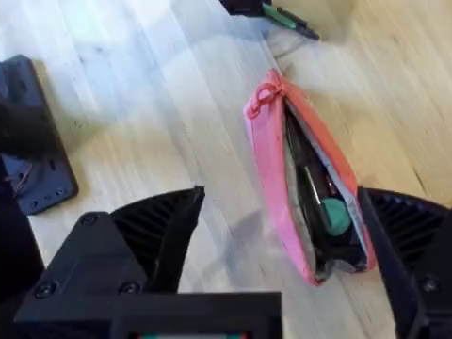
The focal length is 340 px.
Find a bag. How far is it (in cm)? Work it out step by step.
Position in the image: (305, 172)
Edges: (274, 70), (333, 265)
Span in pixels = √((333 − 274)² + (265 − 70)²) = 204 px
Actual span ≈ 20.8 cm
Distance from the camera = focal length × actual span / span in pixels = 340 × 20.8 / 204 = 34.7 cm
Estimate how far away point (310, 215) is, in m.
0.366
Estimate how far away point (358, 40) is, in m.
0.431
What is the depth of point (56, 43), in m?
0.454
